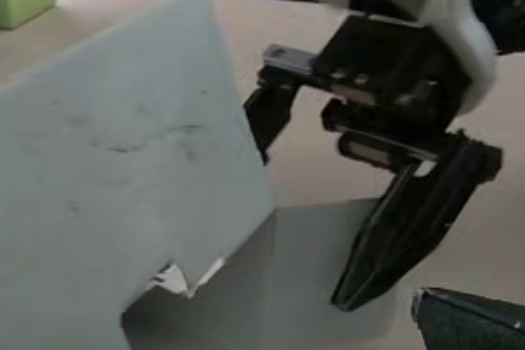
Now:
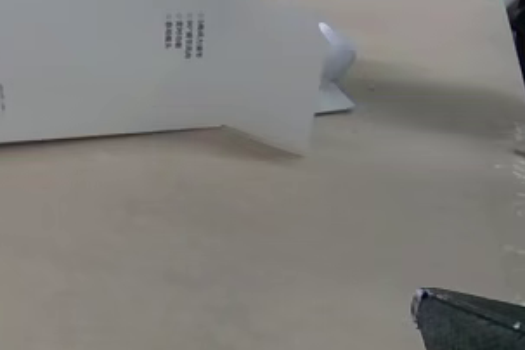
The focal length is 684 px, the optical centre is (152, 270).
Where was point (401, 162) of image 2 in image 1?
hidden
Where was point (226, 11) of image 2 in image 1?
hidden
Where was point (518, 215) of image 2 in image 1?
out of view
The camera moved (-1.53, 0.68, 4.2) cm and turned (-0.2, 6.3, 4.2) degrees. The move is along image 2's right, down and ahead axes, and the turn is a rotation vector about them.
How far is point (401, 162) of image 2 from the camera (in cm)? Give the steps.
Same point in image 1: hidden, so can't triangulate
Depth by eye ≈ 36.3 cm
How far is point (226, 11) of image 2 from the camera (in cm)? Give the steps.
Same point in image 1: hidden, so can't triangulate
Depth by eye ≈ 35.9 cm
